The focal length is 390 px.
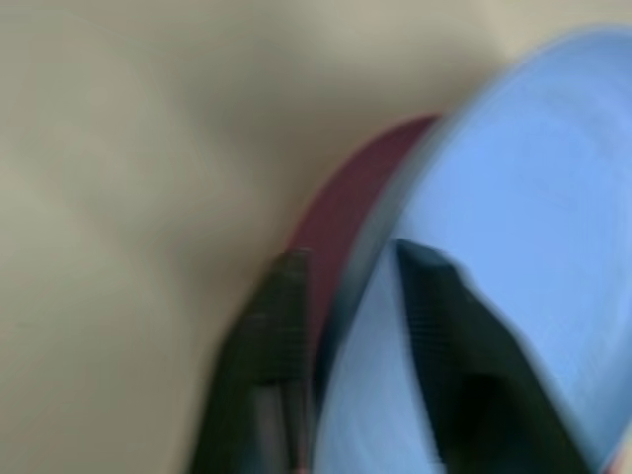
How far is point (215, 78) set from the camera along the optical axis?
13.7 centimetres

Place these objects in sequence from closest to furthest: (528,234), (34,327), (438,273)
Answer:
(438,273) < (34,327) < (528,234)

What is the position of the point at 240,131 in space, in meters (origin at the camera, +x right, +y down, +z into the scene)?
(-0.025, -0.037, 0.139)

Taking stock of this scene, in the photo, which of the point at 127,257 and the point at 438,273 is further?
the point at 127,257

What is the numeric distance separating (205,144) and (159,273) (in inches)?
1.81

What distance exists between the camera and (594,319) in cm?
17.5

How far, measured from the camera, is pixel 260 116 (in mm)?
143

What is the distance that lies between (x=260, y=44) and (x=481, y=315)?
125 mm

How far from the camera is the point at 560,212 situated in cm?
15.1

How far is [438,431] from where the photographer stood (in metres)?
0.072

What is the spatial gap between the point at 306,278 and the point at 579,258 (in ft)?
0.466

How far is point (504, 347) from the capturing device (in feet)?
0.216

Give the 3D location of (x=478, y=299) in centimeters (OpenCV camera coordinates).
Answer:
(3.1, 1.2, 7.2)

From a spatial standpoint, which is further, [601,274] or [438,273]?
[601,274]

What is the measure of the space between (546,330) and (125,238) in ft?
0.538

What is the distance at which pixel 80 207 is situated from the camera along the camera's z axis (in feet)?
0.377

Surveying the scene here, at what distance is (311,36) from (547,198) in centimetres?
11.1

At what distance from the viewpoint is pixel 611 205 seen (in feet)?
0.537

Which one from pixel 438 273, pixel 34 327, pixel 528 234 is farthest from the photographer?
pixel 528 234

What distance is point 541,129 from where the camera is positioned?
134mm

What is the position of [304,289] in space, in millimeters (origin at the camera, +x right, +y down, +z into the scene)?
(-1, 11, 78)

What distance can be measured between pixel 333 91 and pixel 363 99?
0.014 meters

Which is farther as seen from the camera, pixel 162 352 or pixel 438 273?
pixel 162 352
